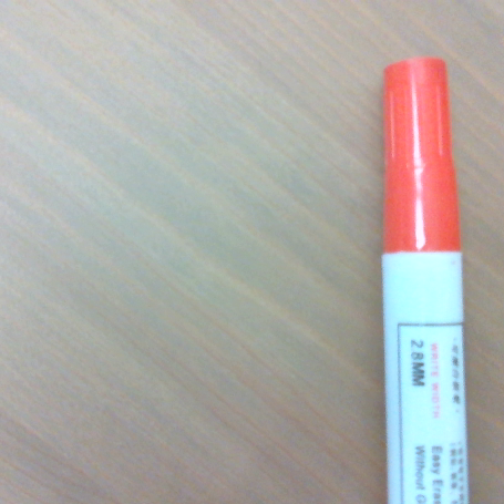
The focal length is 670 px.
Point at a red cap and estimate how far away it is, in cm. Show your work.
Position in the image: (422, 155)
Edge pixels: (421, 58), (422, 250)
Size in the image = √((422 - 421)² + (250 - 58)²) = 192 px
Real size ≈ 4.1 cm
Depth = focal length × real size / size in the image = 670 × 4.1 / 192 = 14.3 cm
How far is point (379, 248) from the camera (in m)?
0.16
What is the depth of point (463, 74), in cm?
15.8
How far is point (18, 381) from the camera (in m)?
0.15
